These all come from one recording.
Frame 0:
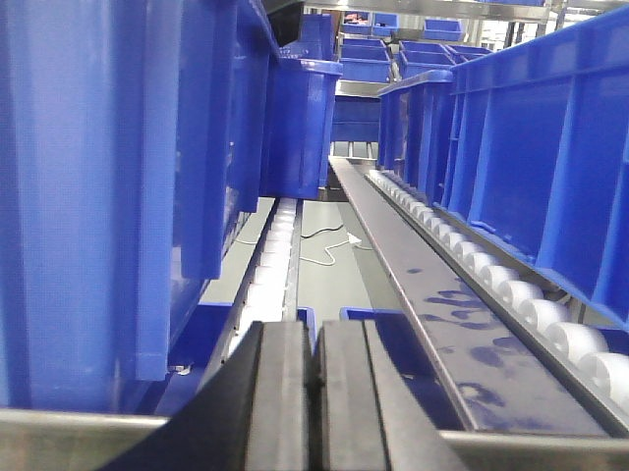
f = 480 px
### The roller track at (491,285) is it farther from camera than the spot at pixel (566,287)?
Yes

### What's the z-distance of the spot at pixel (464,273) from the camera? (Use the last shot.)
42.0 cm

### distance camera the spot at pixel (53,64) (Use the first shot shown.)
12.9 cm

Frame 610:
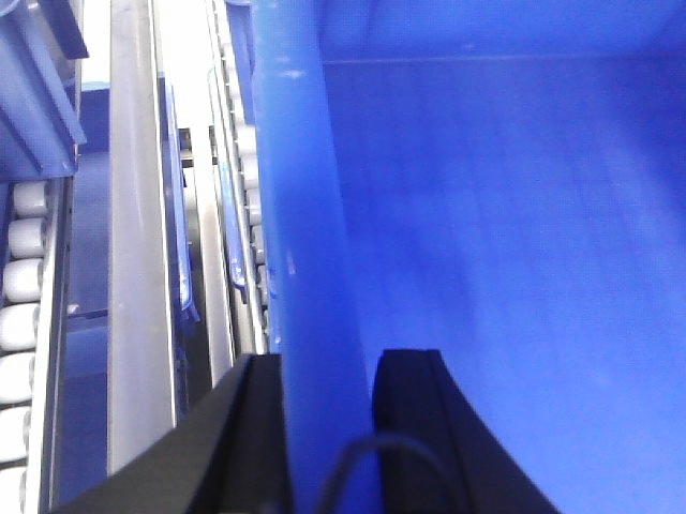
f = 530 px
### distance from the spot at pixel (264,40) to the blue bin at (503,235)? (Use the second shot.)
19.8 cm

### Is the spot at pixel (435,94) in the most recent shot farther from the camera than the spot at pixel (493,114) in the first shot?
No

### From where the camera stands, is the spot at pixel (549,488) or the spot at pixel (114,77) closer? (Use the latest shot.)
The spot at pixel (549,488)

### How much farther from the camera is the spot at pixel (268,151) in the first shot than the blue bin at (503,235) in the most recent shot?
29.3 cm

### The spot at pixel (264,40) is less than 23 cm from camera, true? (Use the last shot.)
Yes

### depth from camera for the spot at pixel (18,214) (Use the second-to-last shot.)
14.7 cm

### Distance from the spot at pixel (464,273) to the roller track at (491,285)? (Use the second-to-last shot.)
3.8 cm

